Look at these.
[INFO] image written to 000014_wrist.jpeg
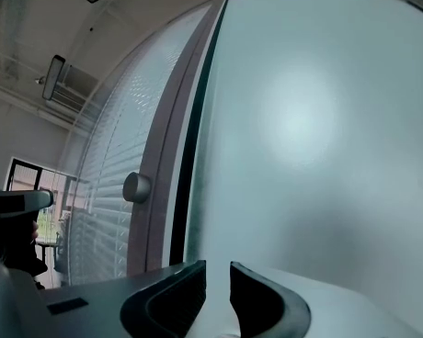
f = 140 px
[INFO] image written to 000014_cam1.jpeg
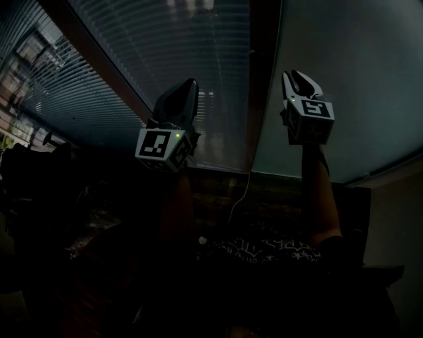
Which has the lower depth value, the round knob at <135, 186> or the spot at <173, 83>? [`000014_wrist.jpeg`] The round knob at <135, 186>
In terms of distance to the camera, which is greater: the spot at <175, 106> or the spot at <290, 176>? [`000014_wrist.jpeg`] The spot at <175, 106>
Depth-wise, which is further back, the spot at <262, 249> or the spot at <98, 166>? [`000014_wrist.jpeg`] The spot at <98, 166>
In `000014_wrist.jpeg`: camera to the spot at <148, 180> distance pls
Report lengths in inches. 5.5in
